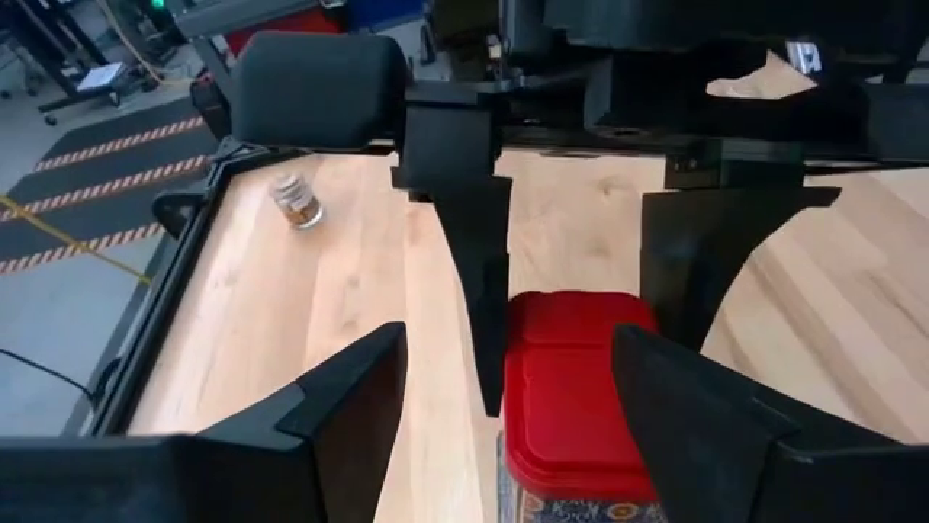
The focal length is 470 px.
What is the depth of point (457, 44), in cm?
59.2
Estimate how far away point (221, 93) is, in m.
2.214
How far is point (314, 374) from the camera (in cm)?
7.6
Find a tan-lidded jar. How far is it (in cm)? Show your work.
Position in the image: (292, 193)
Edges: (280, 176), (312, 224)
Span in pixels = √((312 - 280)² + (224 - 176)²) = 58 px
True span ≈ 6.2 cm
Distance from the camera = focal length × true span / span in pixels = 470 × 6.2 / 58 = 50.2 cm
